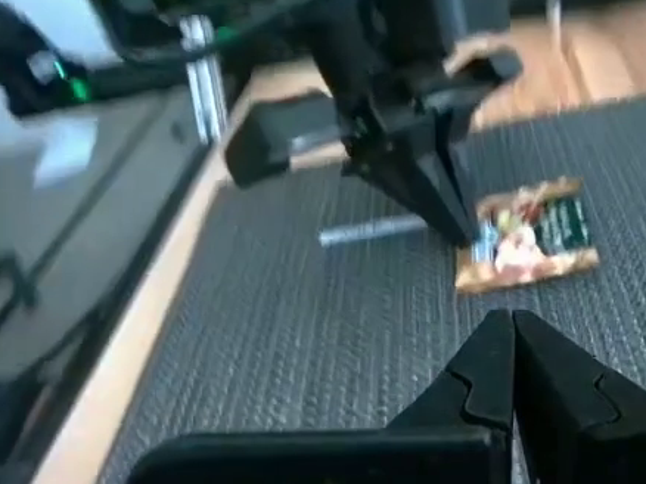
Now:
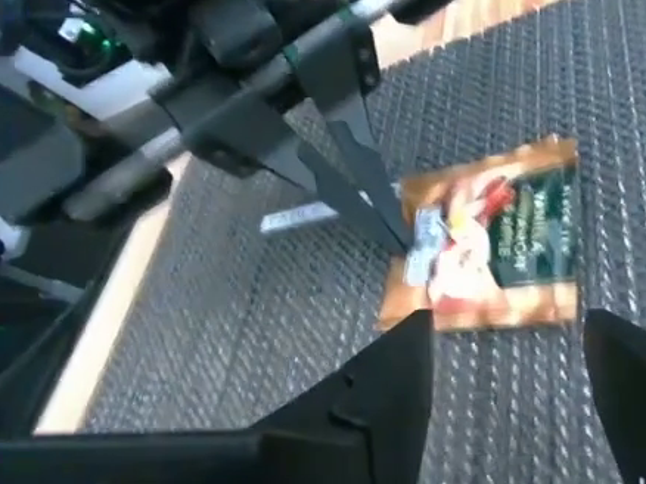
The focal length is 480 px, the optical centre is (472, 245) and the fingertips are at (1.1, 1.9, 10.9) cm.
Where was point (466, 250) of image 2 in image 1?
[518, 238]
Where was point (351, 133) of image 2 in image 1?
[459, 160]
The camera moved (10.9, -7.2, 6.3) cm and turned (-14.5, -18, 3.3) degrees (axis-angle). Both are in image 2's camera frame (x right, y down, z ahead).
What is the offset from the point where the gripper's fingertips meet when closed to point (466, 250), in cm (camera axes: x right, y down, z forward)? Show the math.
Same point in image 1: (518, 238)
Lens distortion: small
Without the rotation = (518, 238) rotated by (14.5, 18, -3.3) degrees = (682, 98)
Shift in x = 682 − 466 = 216 px
Pixels from centre = 682 − 472 = 210 px
Depth = (focal length × move right − pixels from centre × move ahead) / shift = (480 × 10.9 − 210 × 6.3) / 216 = (5232 − 1323) / 216 = 3909 / 216 = 18.1 cm
Right of the camera = (x − centre x) × depth / focal length = (466 − 472) × 18.1 / 480 = -0.2 cm
Down from the camera = (y − centre y) × depth / focal length = (250 − 245) × 18.1 / 480 = 0.2 cm
From the fingertips = (right, down, depth) − fingertips = (-0.2, 0.2, 18.1) − (1.1, 1.9, 10.9) = (-1.3, -1.7, 7.2) cm
Between the fingers? no
